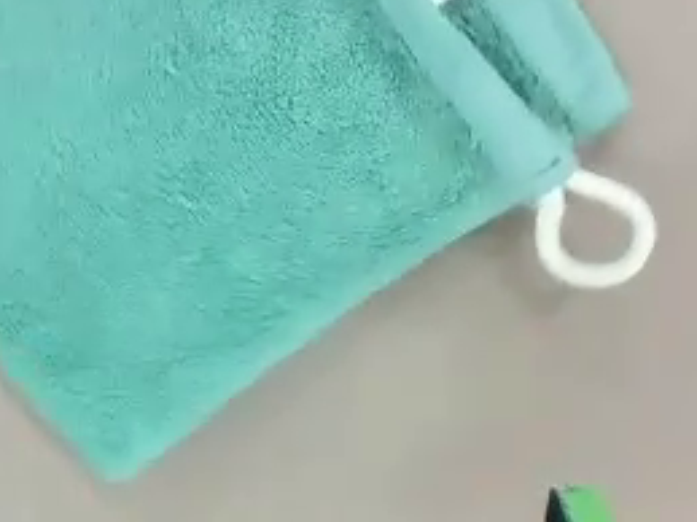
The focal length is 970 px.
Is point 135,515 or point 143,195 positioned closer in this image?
point 143,195

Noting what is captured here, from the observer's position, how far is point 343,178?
247mm

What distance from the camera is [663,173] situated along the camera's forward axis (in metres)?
0.25

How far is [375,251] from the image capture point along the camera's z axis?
0.826 feet

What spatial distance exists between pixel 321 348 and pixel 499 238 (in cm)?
5.5

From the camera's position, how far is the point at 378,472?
0.27 meters

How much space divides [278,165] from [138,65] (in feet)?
0.14

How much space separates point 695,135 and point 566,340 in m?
0.06

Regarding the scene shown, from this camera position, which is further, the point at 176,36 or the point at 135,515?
the point at 135,515

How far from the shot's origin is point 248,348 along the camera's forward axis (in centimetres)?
25.8

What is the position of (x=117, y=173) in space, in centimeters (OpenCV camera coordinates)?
(-5.9, -2.3, 24.7)

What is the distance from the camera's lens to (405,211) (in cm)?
24.9

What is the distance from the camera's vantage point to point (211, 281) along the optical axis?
25.4cm

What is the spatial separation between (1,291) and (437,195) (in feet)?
0.39

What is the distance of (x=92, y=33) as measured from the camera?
23.7 centimetres

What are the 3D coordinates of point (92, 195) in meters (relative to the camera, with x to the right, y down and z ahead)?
(-0.066, -0.017, 0.248)

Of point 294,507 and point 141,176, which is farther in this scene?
point 294,507

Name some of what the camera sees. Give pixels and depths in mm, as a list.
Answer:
- towel (74, 9): 236 mm
